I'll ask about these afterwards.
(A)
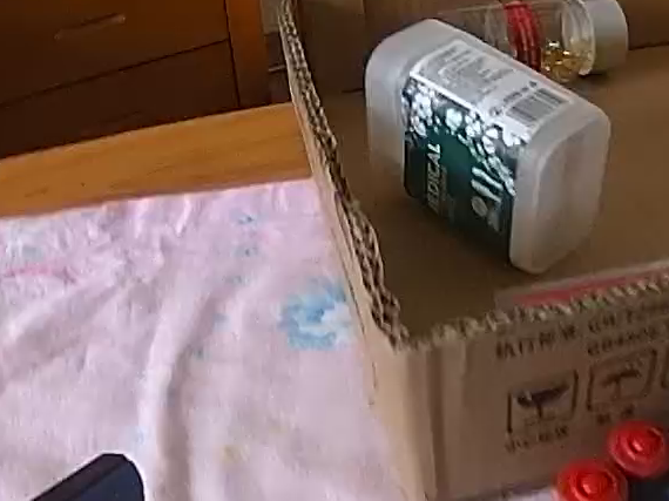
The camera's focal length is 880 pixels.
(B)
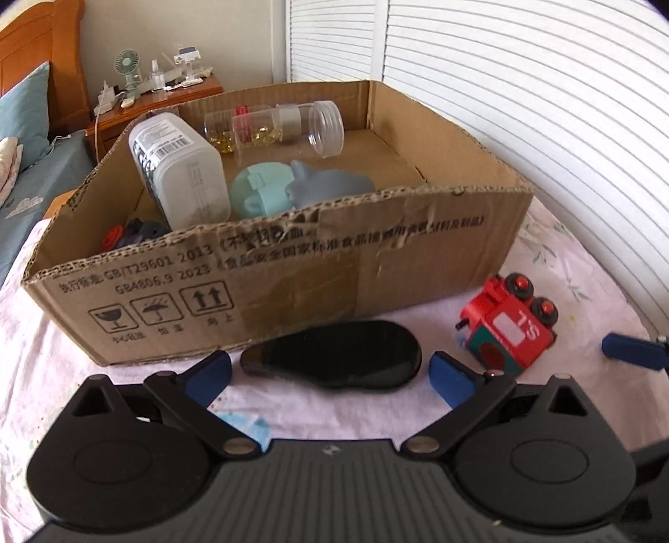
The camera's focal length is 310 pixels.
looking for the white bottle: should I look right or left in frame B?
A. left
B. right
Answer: A. left
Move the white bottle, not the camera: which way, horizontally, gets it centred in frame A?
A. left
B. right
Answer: A. left
